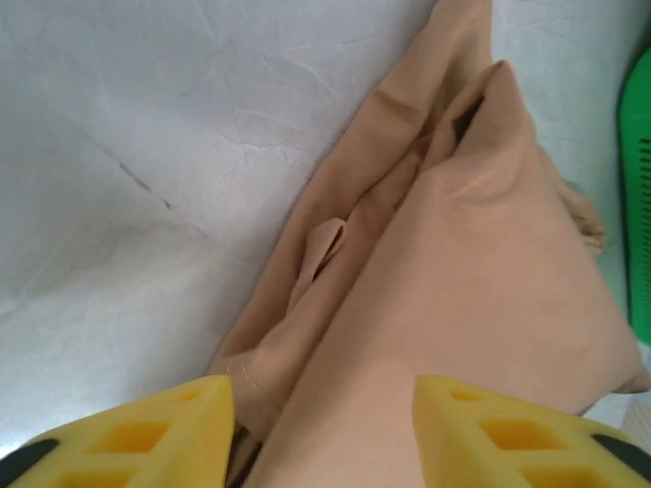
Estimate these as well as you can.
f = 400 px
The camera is 11.3 centimeters above the work surface.
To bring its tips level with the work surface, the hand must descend 5.1 centimeters.
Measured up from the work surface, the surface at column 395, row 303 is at 4.1 centimeters.
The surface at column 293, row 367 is 2.8 centimeters above the work surface.
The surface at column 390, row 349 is 4.3 centimeters above the work surface.
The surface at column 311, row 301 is 2.3 centimeters above the work surface.
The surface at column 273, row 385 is 2.6 centimeters above the work surface.
